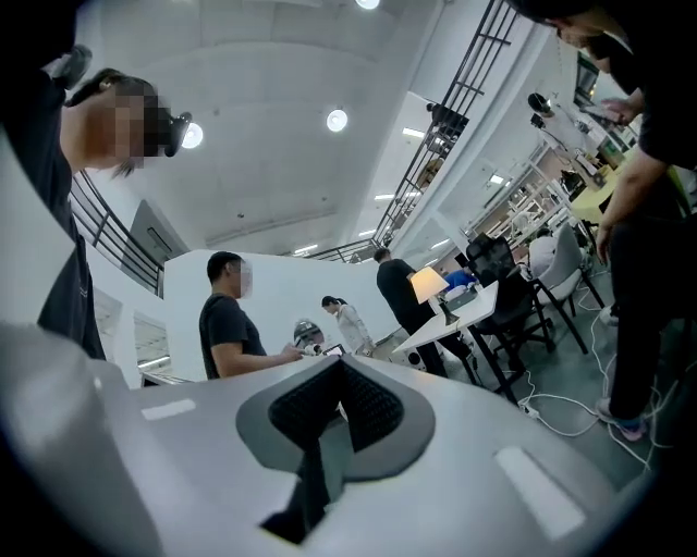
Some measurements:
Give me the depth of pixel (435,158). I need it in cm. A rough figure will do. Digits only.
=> 312
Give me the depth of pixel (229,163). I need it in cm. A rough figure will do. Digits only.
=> 321
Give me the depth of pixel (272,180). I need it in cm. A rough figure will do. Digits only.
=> 415
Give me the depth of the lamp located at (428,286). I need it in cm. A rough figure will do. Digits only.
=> 89
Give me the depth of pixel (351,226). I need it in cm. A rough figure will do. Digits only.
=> 650
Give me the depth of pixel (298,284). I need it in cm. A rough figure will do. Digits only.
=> 286
